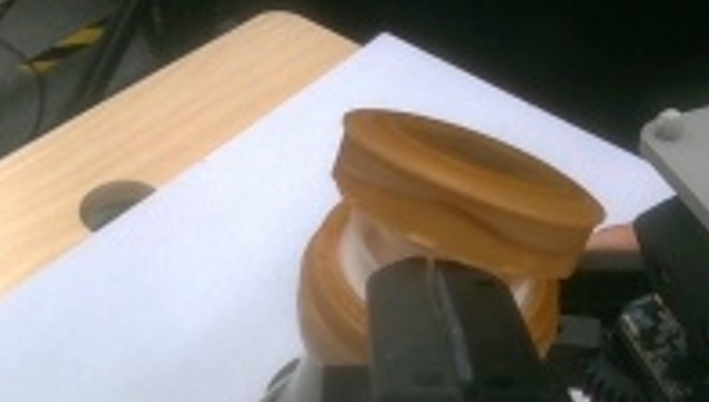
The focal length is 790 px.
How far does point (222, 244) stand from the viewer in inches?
17.04

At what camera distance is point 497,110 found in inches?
22.12

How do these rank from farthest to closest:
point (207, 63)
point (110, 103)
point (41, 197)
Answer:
1. point (207, 63)
2. point (110, 103)
3. point (41, 197)

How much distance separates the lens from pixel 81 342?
1.223 ft

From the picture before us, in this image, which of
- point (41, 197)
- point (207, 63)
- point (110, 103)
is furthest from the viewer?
point (207, 63)

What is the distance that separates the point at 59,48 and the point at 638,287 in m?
1.68

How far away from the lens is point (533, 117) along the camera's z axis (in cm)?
56.0

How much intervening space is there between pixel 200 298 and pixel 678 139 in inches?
11.78

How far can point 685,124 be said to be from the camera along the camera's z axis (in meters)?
0.15

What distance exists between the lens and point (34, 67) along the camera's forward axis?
163.1 cm

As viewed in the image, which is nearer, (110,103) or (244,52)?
(110,103)

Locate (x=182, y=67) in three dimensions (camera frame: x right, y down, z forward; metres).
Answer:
(-0.124, -0.095, 0.580)

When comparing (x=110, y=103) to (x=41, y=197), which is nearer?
(x=41, y=197)

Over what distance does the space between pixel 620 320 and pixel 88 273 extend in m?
0.30

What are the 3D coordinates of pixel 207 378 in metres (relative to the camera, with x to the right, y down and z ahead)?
(-0.070, 0.085, 0.368)

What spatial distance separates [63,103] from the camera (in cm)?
155.7

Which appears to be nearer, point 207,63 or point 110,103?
point 110,103

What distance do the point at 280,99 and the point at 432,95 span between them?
0.11m

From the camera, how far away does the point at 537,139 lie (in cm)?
54.2

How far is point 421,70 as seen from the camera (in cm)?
58.5

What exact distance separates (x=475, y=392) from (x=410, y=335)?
13 millimetres

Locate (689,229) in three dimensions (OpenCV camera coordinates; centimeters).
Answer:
(6.6, 0.6, 15.4)

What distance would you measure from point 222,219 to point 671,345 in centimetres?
31.5
